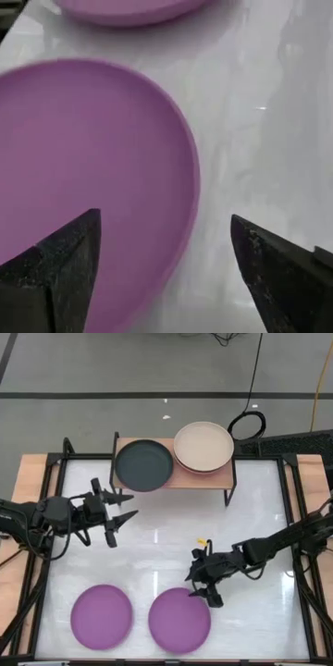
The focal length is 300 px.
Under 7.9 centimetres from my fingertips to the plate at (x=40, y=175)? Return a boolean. False
